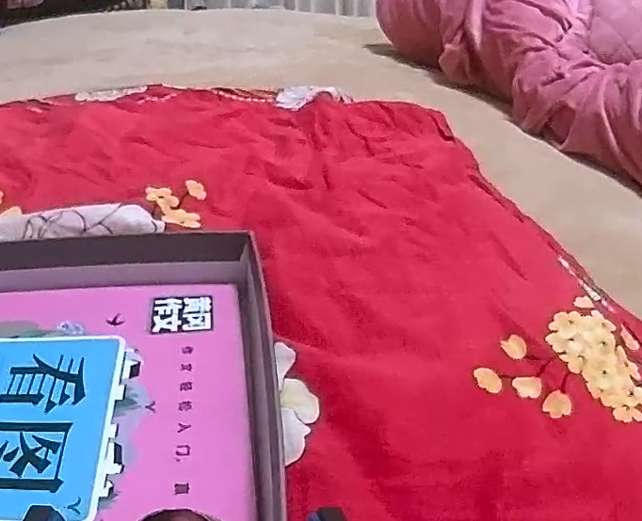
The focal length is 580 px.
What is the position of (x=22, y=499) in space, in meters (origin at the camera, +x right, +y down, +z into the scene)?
(-0.106, 0.085, 0.176)

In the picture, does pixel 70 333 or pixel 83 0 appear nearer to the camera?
pixel 70 333

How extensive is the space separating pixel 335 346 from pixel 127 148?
0.307 m

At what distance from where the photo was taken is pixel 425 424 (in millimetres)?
238

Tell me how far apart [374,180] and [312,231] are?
0.338ft

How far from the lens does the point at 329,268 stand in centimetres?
34.6

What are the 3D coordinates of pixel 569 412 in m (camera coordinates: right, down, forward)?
(0.121, 0.065, 0.252)

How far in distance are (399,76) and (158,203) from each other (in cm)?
62.1

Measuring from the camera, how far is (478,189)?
50.4 cm

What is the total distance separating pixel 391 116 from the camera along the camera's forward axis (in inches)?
23.63

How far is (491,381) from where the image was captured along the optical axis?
0.865 feet

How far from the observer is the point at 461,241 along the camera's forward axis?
398 mm

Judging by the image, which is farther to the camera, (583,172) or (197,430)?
(583,172)

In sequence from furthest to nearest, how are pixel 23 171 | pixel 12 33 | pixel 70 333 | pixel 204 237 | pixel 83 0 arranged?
pixel 83 0 → pixel 12 33 → pixel 23 171 → pixel 204 237 → pixel 70 333

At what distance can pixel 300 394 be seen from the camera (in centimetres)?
24.7

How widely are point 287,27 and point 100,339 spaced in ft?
3.903

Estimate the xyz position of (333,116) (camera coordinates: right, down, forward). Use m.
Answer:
(0.016, -0.142, 0.564)

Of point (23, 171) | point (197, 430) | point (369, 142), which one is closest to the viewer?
point (197, 430)

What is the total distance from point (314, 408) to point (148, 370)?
0.077 meters

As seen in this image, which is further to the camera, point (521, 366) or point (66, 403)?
point (521, 366)

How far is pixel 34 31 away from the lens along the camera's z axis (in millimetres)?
1322

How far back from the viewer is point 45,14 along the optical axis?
159.2 cm

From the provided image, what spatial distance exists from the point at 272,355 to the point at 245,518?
0.207ft
